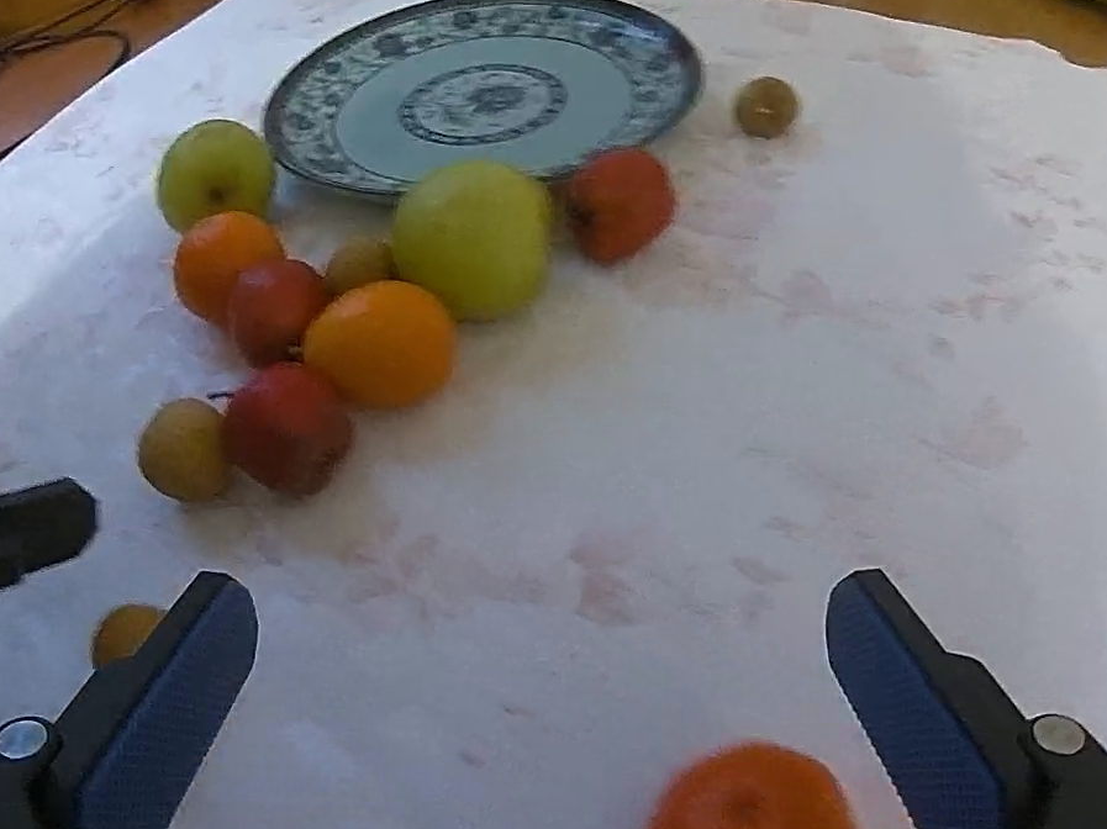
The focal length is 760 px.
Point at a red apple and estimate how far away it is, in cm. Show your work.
Location: (285, 421)
Endpoints: (254, 478), (323, 375)
Size in the image = sqrt((323 - 254)^2 + (478 - 375)^2) = 124 px
Physical size ≈ 3.0 cm
Distance = focal length * physical size / size in the image = 760 * 3.0 / 124 = 18.4 cm
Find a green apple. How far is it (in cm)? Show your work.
Location: (470, 231)
Endpoints: (391, 239), (549, 239)
Size in the image = 549 - 391 = 158 px
Physical size ≈ 4.3 cm
Distance = focal length * physical size / size in the image = 760 * 4.3 / 158 = 20.7 cm
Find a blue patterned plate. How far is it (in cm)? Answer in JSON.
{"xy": [532, 82], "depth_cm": 30.4}
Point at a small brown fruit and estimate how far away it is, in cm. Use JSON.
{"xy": [765, 104], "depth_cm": 26.1}
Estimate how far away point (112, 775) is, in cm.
6.2
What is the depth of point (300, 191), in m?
0.27
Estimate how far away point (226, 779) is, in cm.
13.6
